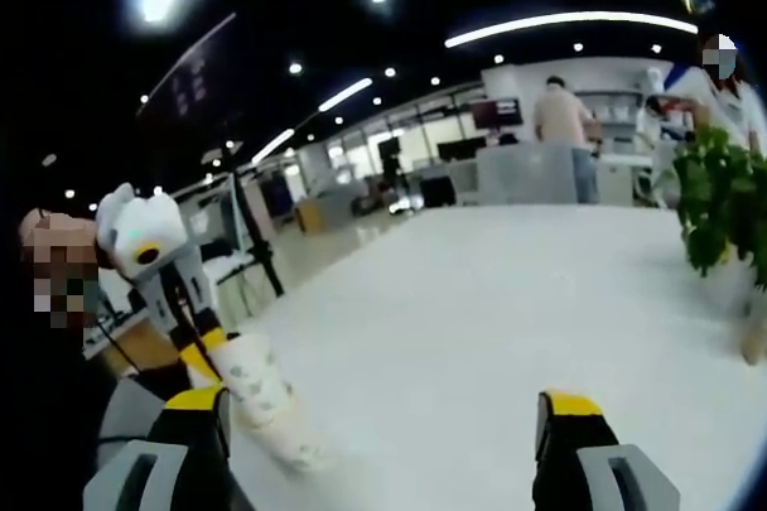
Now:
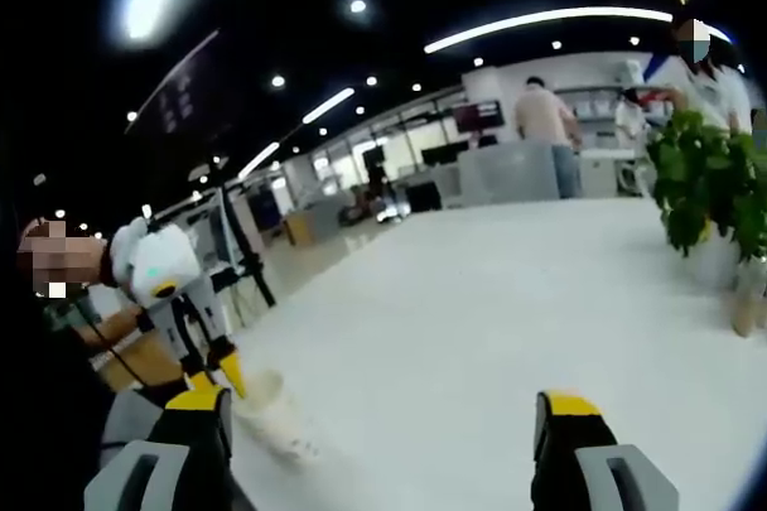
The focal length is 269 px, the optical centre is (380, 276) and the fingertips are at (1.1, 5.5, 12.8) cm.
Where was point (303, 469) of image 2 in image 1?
[304, 469]
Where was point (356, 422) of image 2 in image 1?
[361, 422]
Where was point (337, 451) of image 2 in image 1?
[340, 449]
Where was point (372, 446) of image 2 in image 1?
[377, 448]
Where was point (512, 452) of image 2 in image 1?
[518, 459]
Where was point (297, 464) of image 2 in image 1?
[298, 464]
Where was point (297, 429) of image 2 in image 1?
[299, 425]
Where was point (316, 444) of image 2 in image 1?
[318, 442]
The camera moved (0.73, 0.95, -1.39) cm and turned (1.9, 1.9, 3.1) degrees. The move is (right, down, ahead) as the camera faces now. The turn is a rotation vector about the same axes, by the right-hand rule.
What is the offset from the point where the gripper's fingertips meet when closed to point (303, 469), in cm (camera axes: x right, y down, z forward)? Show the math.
Match in image 1: (304, 469)
Lens distortion: too large to triangulate
Depth ≈ 25.1 cm
Right of the camera ≈ -9.2 cm
Down from the camera ≈ 23.2 cm
Offset = (right, down, depth) - fingertips = (-9.2, 23.2, 25.1) - (1.1, 5.5, 12.8) = (-10.3, 17.7, 12.3) cm
Is that point where the fingertips would close? no
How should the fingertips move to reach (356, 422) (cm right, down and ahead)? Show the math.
Match in image 1: (361, 422)
Lens distortion: too large to triangulate
Depth ≈ 30.8 cm
Right of the camera ≈ -3.1 cm
Down from the camera ≈ 18.7 cm
Offset = (right, down, depth) - fingertips = (-3.1, 18.7, 30.8) - (1.1, 5.5, 12.8) = (-4.2, 13.2, 18.0) cm
Is that point where the fingertips would close? no
